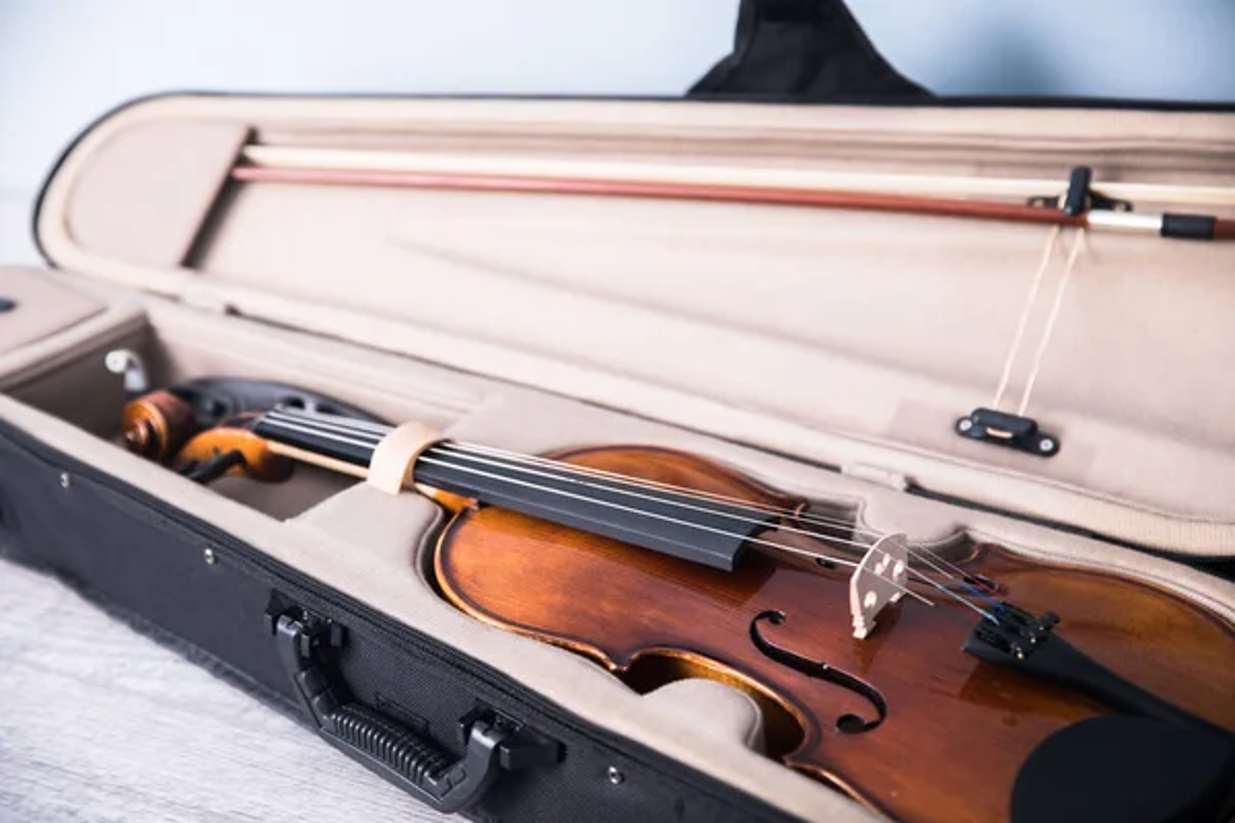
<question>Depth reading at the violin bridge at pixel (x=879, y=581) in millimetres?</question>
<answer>566mm</answer>
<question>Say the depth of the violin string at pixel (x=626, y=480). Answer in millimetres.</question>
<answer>644mm</answer>
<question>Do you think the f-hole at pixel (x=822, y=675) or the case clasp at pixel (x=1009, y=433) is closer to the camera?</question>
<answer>the f-hole</answer>
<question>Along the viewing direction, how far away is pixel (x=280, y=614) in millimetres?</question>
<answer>617mm</answer>
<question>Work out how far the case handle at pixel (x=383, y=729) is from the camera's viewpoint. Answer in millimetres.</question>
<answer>598mm</answer>
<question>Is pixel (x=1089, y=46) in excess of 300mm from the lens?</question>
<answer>yes</answer>
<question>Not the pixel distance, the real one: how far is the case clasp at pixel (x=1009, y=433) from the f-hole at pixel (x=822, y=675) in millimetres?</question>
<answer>173mm</answer>
